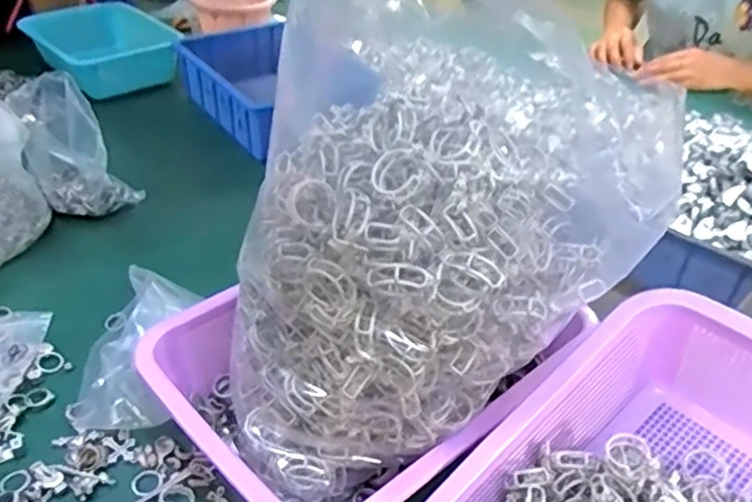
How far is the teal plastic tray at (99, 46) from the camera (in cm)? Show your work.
Edges: (45, 62), (180, 35)
True size ≈ 23.0 cm
Size in the image = sqrt((180 - 45)^2 + (62 - 35)^2) = 138 px
Focal length ≈ 640 px
Distance = focal length * true size / size in the image = 640 * 23.0 / 138 = 106.7 cm
